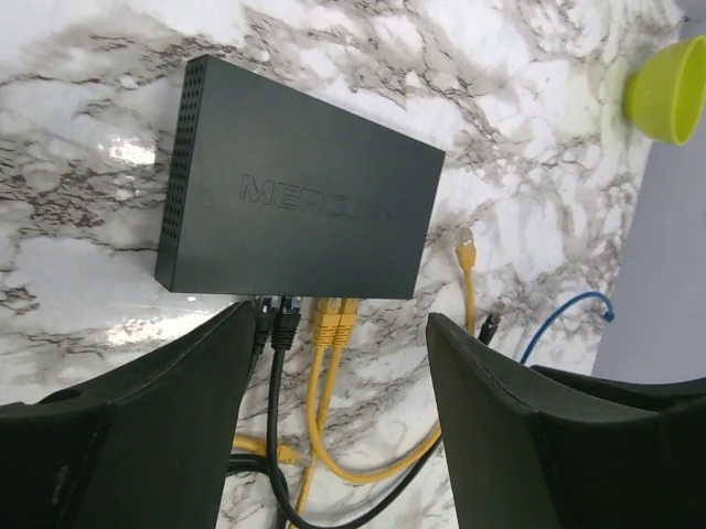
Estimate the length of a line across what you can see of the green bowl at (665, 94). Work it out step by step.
Physical size ≈ 9.6 cm
Edges: (664, 49), (664, 141)
Size in pixels = 141 - 49 = 92 px
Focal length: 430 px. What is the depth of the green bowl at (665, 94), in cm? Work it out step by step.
Depth = focal length × physical size / size in pixels = 430 × 9.6 / 92 = 44.9 cm
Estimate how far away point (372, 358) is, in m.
0.315
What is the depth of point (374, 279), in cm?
26.1
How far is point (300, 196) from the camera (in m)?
0.214
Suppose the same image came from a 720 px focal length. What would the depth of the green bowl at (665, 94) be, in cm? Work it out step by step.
Depth = focal length × physical size / size in pixels = 720 × 9.6 / 92 = 75.1 cm
